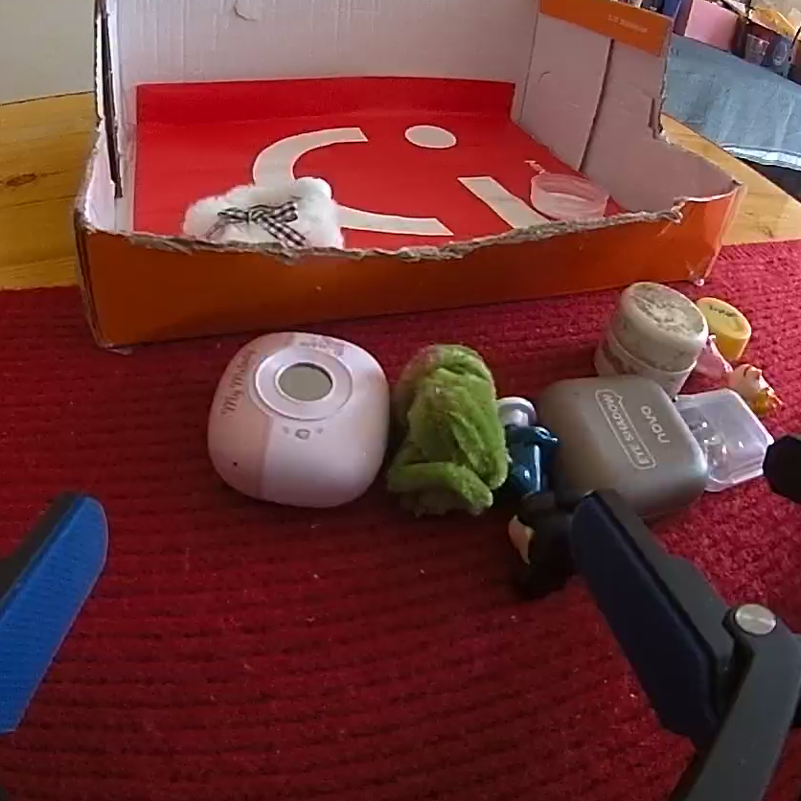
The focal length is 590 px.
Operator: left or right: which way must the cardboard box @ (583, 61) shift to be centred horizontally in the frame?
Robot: left
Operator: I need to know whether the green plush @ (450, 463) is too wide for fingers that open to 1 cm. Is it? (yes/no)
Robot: Yes.
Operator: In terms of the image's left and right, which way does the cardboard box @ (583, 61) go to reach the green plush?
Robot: left
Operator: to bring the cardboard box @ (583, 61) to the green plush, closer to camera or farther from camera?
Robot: closer
